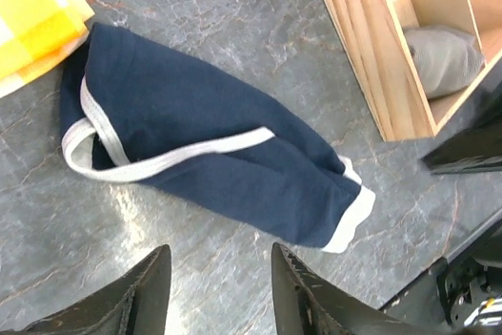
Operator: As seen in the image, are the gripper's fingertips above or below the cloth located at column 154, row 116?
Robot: below
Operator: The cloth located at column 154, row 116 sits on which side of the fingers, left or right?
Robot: left
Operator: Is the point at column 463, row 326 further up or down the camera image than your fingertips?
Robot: down
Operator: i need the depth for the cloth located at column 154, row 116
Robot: 0.216 meters
